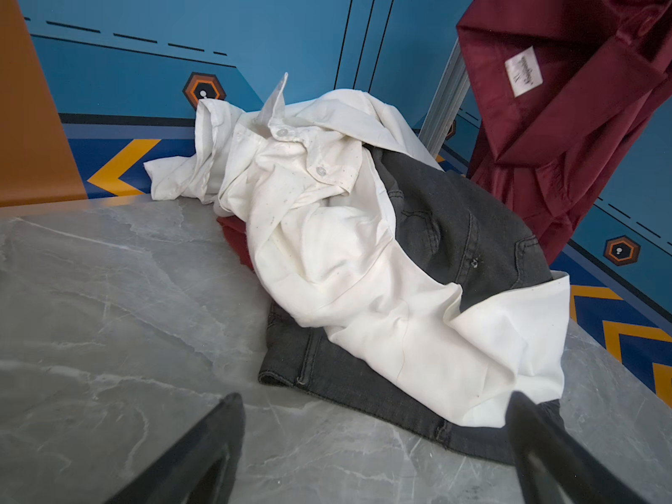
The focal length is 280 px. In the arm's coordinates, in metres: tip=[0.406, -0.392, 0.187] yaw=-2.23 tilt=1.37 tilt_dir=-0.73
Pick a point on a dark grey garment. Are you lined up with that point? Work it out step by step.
Dark grey garment: pixel (469, 242)
Where the gripper would land, going straight down: below the image
Offset right in the image ~ 0.123 m
Offset up in the image ~ 0.197 m
Image right, in the arm's axes = (cos(yaw), sin(yaw)) = (cos(-2.23), sin(-2.23)) = (-0.612, -0.790)
Image up, in the arm's axes = (-sin(yaw), cos(yaw)) = (0.790, -0.612)
Move = offset right * image right + offset up * image up = 0.123 * (-0.612, -0.790) + 0.197 * (0.790, -0.612) = (0.080, -0.218) m
New position = tip + move = (0.406, -0.392) + (0.080, -0.218) = (0.486, -0.610) m
Length of the move = sqrt(0.080**2 + (-0.218)**2) = 0.232 m
Lined up (within 0.02 m)? 0.232 >= 0.02, so no
